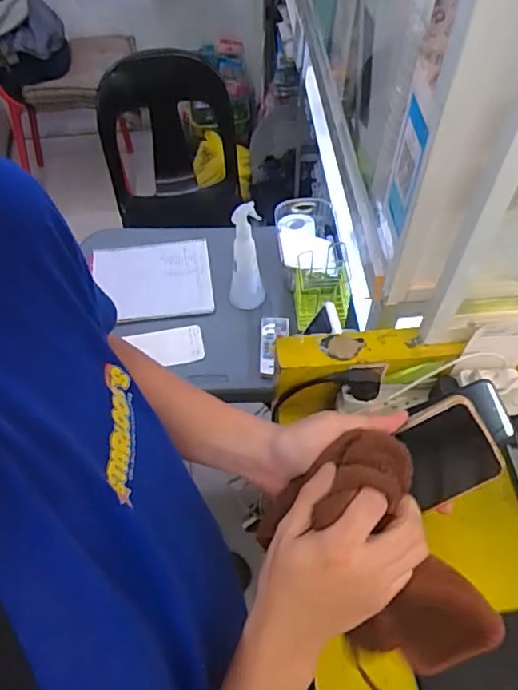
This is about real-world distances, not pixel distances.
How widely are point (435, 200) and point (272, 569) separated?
0.438m

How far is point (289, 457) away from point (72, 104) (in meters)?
1.623

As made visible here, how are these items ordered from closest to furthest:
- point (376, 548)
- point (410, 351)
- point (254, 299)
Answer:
point (376, 548)
point (410, 351)
point (254, 299)

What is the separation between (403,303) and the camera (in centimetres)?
71.0

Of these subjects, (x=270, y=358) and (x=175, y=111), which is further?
(x=175, y=111)

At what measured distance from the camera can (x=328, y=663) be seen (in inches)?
23.00

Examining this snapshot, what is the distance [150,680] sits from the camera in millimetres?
297

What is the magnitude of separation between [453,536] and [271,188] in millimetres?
1386

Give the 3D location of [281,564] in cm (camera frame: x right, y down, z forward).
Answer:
(1.7, 16.0, 39.4)

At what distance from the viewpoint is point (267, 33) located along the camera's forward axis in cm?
205.4

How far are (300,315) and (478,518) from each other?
0.511 meters

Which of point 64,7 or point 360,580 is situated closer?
point 360,580

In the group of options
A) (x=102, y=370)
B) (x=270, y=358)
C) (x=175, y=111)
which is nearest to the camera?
(x=102, y=370)

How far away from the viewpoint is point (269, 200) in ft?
5.883

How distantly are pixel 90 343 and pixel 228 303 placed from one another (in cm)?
76.2

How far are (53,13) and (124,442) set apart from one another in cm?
187.4

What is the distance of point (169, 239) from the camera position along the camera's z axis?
119.3 cm

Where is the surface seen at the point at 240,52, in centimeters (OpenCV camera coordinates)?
(-7.4, -115.6, 212.6)

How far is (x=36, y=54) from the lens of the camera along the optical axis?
63.55 inches

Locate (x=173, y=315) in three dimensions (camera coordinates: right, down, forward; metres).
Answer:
(-0.167, -0.059, 1.057)

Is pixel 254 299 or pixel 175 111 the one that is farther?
pixel 175 111

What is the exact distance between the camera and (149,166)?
2.278 m

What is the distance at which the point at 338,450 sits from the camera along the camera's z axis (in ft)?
1.352
